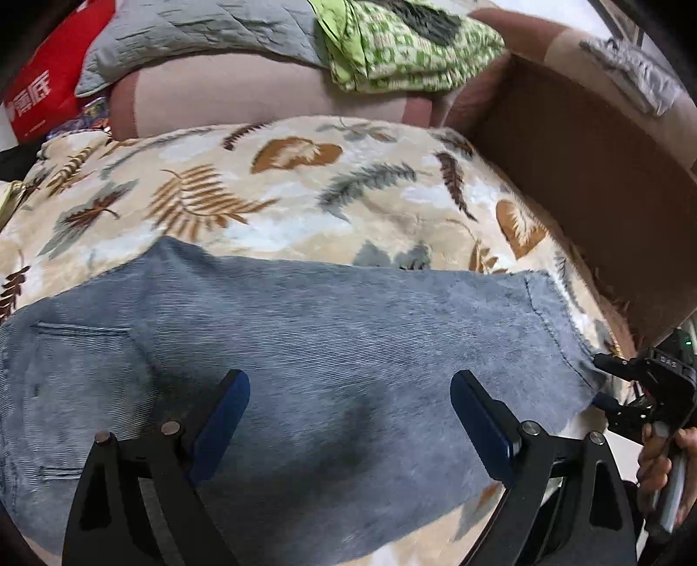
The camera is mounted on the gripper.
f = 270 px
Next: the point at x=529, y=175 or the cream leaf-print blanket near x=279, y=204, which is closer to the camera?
cream leaf-print blanket near x=279, y=204
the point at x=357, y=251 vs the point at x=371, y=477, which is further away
point at x=357, y=251
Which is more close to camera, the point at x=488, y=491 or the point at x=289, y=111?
point at x=488, y=491
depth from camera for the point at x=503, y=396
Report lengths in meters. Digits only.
0.172
